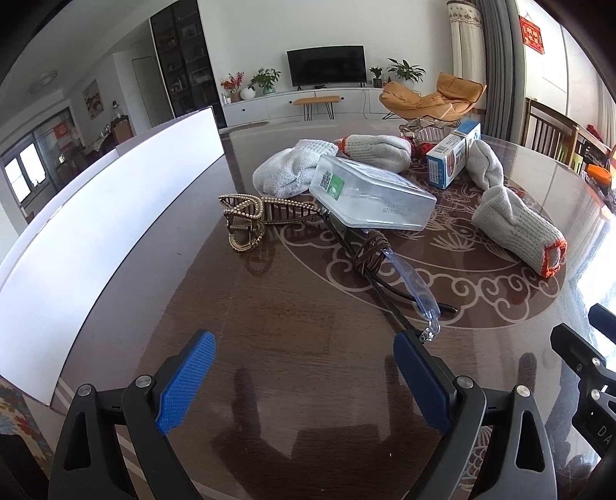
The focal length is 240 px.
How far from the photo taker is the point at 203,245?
20.8 centimetres

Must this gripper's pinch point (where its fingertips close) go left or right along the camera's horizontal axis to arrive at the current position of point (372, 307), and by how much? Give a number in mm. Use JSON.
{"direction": "right", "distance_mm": 44}

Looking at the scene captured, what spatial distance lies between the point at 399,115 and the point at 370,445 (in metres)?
1.912

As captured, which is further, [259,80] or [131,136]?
[131,136]

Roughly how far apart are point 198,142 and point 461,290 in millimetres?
398

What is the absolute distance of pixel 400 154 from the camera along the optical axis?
22.1 centimetres

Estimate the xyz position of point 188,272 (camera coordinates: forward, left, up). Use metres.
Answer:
(0.187, 0.097, -0.004)

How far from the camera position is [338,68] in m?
1.955

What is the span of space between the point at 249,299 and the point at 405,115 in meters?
1.820

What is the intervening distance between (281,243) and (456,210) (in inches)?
6.93

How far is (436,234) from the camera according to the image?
179mm

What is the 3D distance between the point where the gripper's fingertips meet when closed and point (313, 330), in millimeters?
10

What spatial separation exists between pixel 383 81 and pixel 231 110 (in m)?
1.868

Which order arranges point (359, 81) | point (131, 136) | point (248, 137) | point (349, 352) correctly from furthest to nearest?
point (131, 136) > point (359, 81) > point (248, 137) > point (349, 352)

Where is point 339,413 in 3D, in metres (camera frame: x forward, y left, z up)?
(0.102, -0.019, -0.073)

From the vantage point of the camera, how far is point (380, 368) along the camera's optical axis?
0.115 metres

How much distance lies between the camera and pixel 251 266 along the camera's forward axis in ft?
0.595

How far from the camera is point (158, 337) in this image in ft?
0.474

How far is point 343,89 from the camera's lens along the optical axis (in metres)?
2.023

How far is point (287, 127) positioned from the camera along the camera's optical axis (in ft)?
1.553

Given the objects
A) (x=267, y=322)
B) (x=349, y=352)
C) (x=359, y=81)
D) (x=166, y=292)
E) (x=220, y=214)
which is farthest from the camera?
(x=359, y=81)

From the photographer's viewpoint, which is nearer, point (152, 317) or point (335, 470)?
point (335, 470)

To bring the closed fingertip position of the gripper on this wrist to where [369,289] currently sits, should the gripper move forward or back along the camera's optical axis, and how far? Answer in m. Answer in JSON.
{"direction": "forward", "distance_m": 0.022}

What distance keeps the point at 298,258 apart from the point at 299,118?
9.169 feet

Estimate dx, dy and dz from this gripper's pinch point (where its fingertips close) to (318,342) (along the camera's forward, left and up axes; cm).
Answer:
(0.1, -1.0, -0.9)

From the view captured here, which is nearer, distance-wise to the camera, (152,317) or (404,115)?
(152,317)

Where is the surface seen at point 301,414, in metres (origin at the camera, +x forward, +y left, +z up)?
(0.104, 0.001, -0.075)
